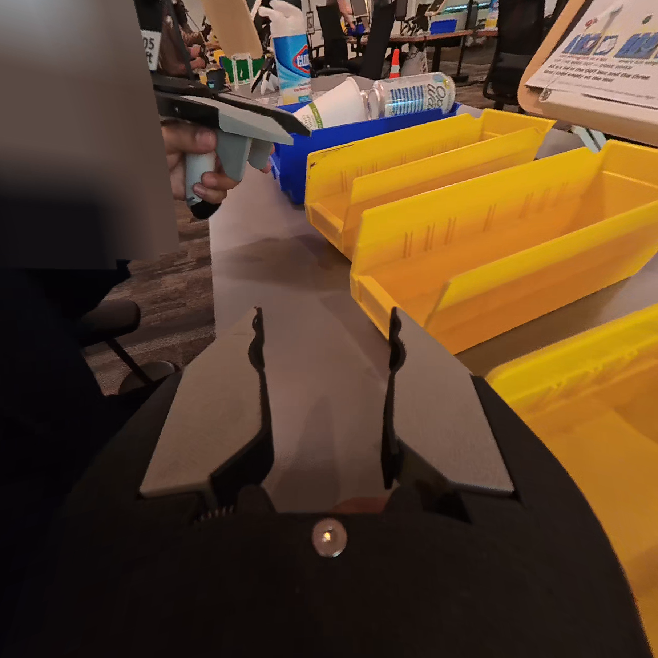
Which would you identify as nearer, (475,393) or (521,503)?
(521,503)

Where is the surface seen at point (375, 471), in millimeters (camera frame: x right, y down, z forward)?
(31, 96, 194)

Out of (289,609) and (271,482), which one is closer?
(289,609)

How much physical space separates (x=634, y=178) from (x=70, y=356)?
545 millimetres

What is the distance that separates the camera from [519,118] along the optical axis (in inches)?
15.16

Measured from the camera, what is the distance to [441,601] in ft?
0.137

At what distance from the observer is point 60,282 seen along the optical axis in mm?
340

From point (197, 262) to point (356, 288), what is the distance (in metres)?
1.845

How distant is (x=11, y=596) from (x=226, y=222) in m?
0.450

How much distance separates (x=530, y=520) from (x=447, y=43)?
5348 mm

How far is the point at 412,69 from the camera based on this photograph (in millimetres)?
3885

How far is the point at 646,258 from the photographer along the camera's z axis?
0.283m

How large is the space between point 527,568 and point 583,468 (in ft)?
0.635

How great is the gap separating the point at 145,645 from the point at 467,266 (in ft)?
1.121

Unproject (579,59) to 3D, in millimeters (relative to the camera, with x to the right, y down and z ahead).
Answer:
(292, -314, 351)

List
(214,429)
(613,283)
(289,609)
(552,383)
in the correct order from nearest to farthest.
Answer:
(289,609) < (214,429) < (552,383) < (613,283)

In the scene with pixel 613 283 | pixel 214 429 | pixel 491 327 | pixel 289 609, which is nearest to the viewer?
pixel 289 609

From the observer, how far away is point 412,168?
0.996 ft

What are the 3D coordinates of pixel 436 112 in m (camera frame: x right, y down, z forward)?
(0.161, -0.326, 0.449)

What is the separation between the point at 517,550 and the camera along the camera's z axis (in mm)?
51

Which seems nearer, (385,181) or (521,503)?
(521,503)

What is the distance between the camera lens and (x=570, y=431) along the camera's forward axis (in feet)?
0.653

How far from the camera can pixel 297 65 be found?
0.727m
